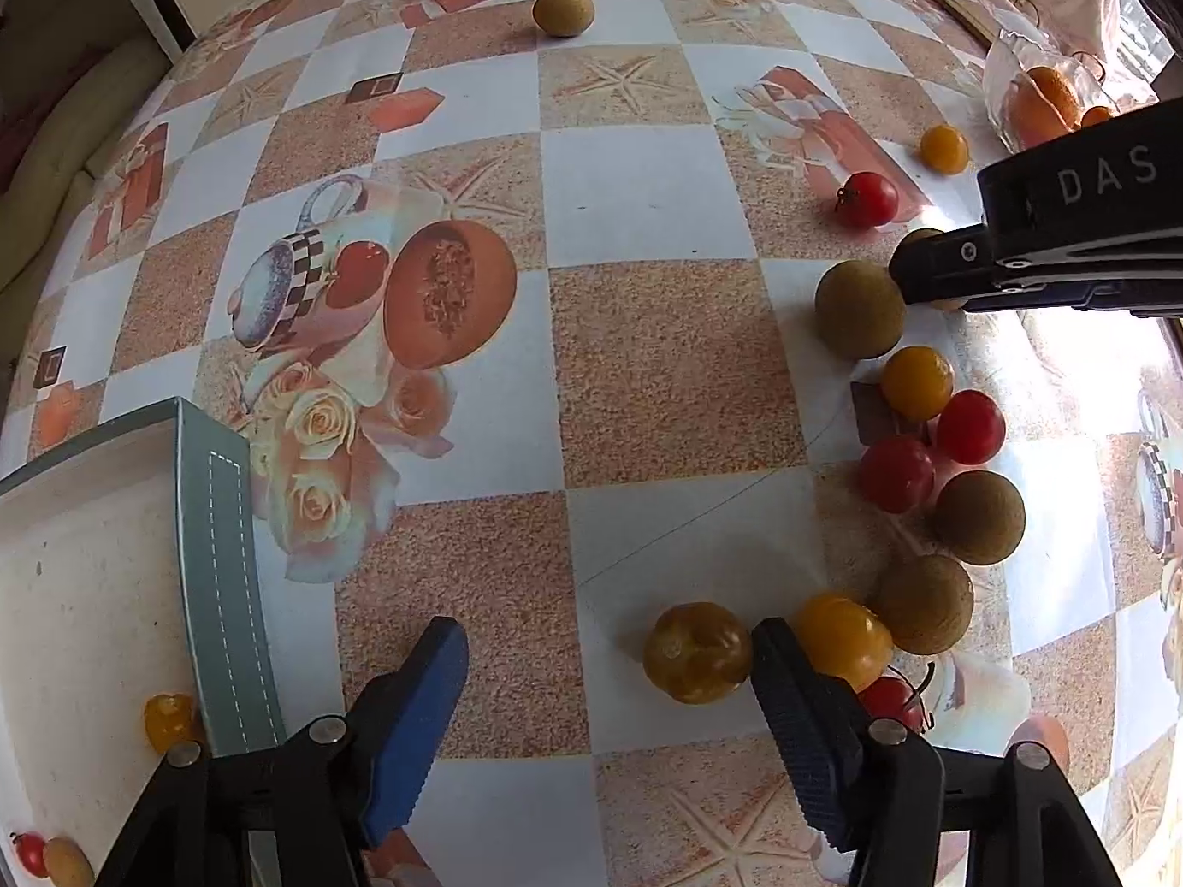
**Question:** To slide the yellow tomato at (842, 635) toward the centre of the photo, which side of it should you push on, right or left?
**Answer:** Right

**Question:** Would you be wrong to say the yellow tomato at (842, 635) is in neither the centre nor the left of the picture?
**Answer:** No

